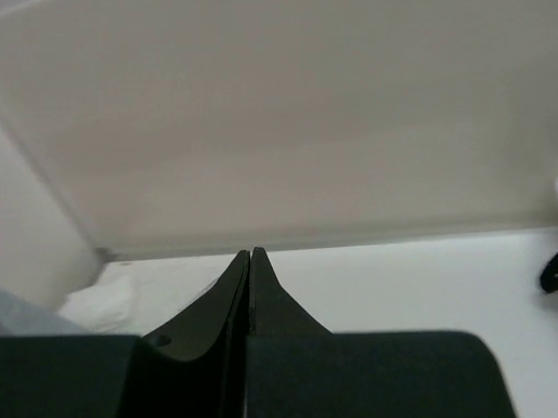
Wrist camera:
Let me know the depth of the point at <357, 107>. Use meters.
0.637 meters.
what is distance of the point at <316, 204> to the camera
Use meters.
0.787 meters.
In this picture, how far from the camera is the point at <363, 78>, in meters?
0.603 meters.
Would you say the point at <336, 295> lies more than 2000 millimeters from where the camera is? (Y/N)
N.
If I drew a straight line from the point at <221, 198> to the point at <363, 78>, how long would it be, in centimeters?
36.0 centimeters.
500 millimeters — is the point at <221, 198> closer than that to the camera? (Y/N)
N.
